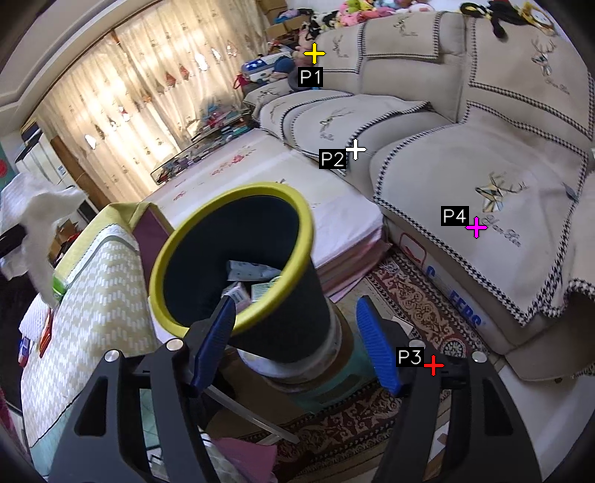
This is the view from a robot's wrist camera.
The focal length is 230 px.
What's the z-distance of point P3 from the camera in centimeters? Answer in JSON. {"estimate_cm": 6.0}
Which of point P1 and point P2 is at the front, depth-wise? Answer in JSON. {"estimate": "point P2"}
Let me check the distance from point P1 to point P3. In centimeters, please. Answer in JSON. {"estimate_cm": 230.8}
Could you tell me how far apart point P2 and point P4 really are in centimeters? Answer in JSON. {"estimate_cm": 52.6}
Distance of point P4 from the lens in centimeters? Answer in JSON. {"estimate_cm": 40.1}
